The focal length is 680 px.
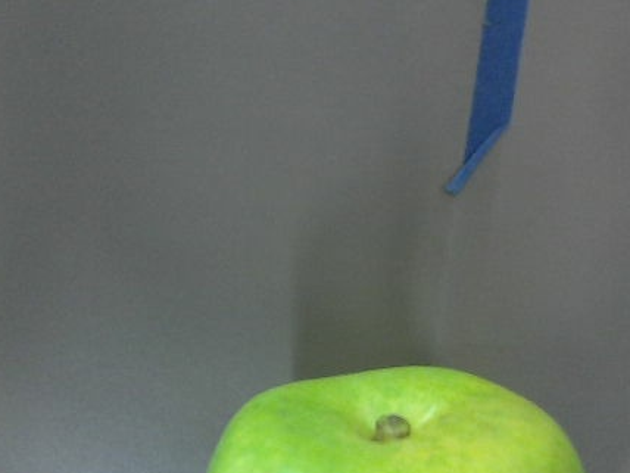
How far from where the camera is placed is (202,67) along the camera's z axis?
0.581 feet

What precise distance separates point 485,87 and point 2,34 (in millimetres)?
124

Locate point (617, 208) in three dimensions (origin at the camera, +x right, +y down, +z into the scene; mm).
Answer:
(74, -7, 166)

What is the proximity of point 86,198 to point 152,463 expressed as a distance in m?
0.073

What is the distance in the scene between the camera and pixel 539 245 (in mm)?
169

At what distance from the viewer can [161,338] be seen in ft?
0.597

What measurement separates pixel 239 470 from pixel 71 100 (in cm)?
10.6

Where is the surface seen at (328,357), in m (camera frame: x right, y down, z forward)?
(0.004, 0.031, 0.177)

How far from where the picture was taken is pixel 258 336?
0.586 ft

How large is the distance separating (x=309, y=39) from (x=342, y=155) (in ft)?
0.097

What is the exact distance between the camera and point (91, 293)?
0.602 feet

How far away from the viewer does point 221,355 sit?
0.591ft

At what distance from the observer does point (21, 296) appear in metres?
0.186

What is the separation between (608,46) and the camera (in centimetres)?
16.5

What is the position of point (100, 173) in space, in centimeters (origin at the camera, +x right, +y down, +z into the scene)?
(-5.6, -1.6, 18.2)

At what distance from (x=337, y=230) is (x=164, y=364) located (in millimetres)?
59

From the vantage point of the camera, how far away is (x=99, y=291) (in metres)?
0.183

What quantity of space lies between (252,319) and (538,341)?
0.073 meters
